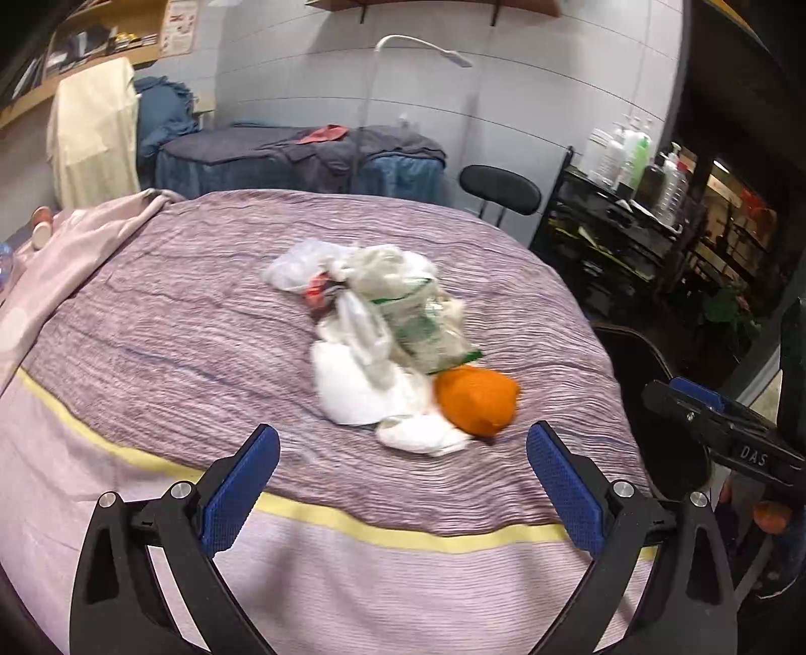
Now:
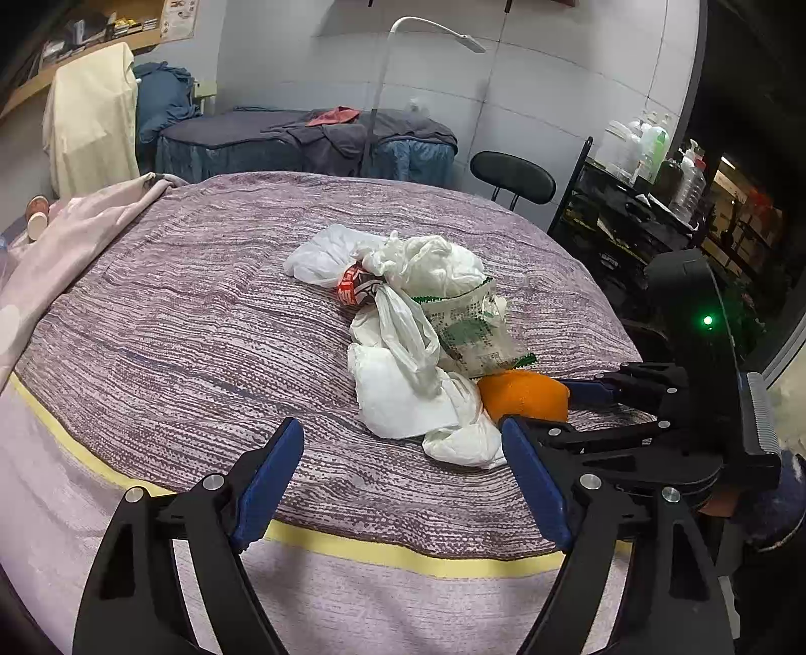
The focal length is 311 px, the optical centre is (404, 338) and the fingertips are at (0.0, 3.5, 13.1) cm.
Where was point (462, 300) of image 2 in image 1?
[409, 300]
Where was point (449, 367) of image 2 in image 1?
[404, 362]
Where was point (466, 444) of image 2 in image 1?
[415, 432]
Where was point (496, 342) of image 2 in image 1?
[442, 339]
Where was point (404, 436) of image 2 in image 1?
[359, 423]
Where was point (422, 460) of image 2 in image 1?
[375, 445]
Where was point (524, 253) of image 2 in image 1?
[489, 259]
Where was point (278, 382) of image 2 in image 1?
[251, 373]
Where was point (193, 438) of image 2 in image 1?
[175, 415]
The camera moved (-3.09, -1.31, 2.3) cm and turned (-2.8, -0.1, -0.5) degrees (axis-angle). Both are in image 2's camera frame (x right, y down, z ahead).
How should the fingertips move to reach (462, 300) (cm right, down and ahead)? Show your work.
In image 1: (409, 300)
Lens distortion: small
Corrected for the turn = (409, 300) rotated by (2.8, 0.1, 0.5) degrees = (410, 285)
Disparity in x = 410 - 462 = -52 px
Pixels from centre = 410 - 404 = 6 px
Depth = (focal length * move right - pixels from centre * move ahead) / disparity = (311 * (-3.09) - 6 * 2.3) / (-52) = (-960.99 - 13.8) / (-52) = -974.79 / (-52) = 18.7 cm
Right of the camera = (x - centre x) * depth / focal length = (462 - 404) * 18.7 / 311 = 3.5 cm
Down from the camera = (y - centre y) * depth / focal length = (300 - 338) * 18.7 / 311 = -2.3 cm
From the fingertips = (right, down, depth) - fingertips = (3.5, -2.3, 18.7) - (0.0, 3.5, 13.1) = (3.5, -5.8, 5.6) cm
If I closed now, would that point be between the fingertips? no
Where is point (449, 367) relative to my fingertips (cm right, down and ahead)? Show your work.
In image 1: (404, 362)
Lens distortion: small
Corrected for the turn = (404, 362) rotated by (2.8, 0.1, 0.5) degrees = (404, 347)
Disparity in x = 404 - 449 = -45 px
Pixels from centre = 404 - 404 = 0 px
Depth = (focal length * move right - pixels from centre * move ahead) / disparity = (311 * (-3.09) - 0 * 2.3) / (-45) = (-960.99 - 0) / (-45) = -960.99 / (-45) = 21.4 cm
Right of the camera = (x - centre x) * depth / focal length = (449 - 404) * 21.4 / 311 = 3.1 cm
Down from the camera = (y - centre y) * depth / focal length = (367 - 338) * 21.4 / 311 = 2.0 cm
From the fingertips = (right, down, depth) - fingertips = (3.1, 2.0, 21.4) - (0.0, 3.5, 13.1) = (3.1, -1.5, 8.3) cm
If I closed now, would that point be between the fingertips? no
